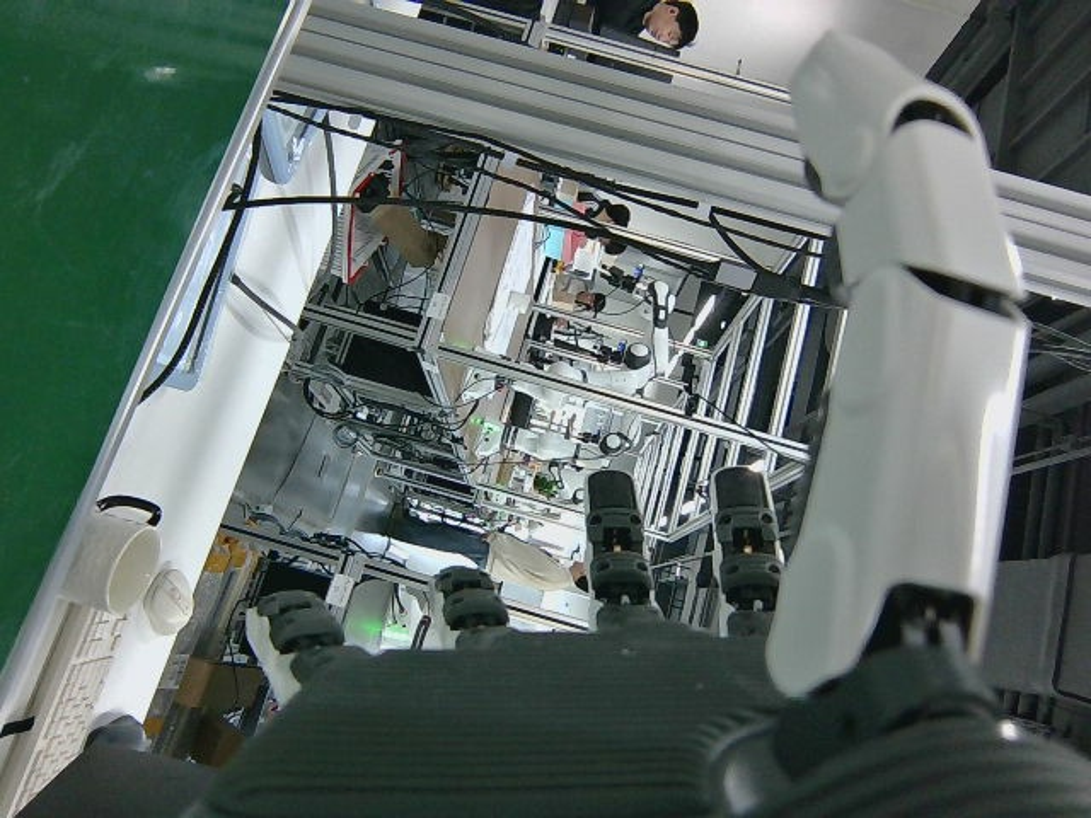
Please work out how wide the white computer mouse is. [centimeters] 6.1 cm
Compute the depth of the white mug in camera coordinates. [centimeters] 71.4 cm
